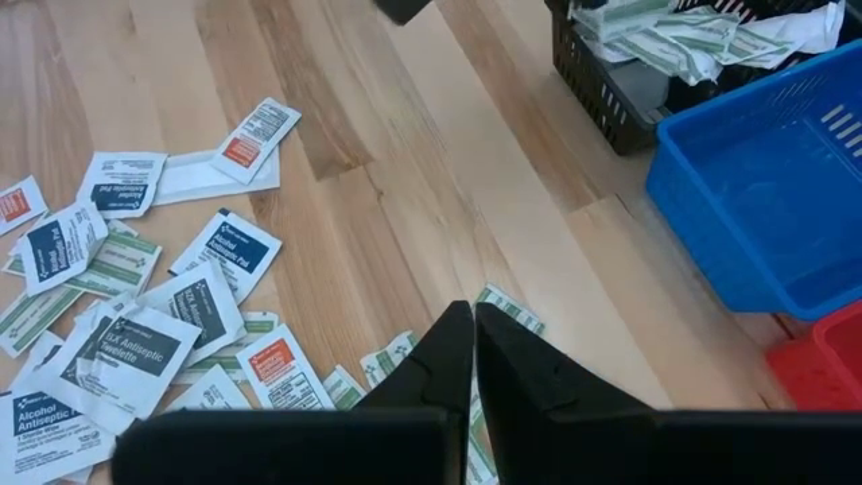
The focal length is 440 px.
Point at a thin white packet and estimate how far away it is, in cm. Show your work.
Position in the image: (244, 150)
Edges: (227, 174), (281, 105)
Apparent size = √((281 - 227)² + (174 - 105)²) = 88 px
Real size ≈ 6.1 cm
Distance = focal length × real size / apparent size = 440 × 6.1 / 88 = 30.5 cm
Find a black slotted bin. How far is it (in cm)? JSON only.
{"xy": [624, 123], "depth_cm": 24.8}
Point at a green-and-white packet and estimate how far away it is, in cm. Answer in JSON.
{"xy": [34, 311], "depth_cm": 25.2}
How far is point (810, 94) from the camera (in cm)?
25.7
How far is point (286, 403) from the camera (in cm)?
23.2
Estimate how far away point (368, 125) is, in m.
0.296
